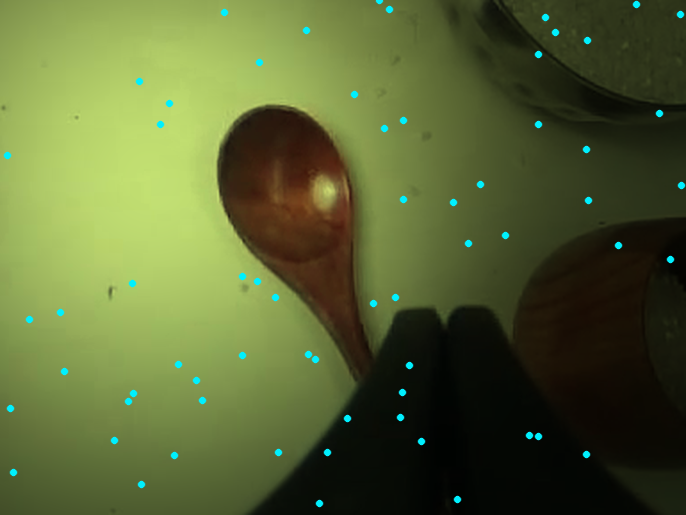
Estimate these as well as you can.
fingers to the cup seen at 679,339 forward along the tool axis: 6.1 in
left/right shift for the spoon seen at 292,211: left by 1.8 in
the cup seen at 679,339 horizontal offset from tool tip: right by 3.2 in
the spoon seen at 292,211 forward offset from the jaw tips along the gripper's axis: 5.9 in
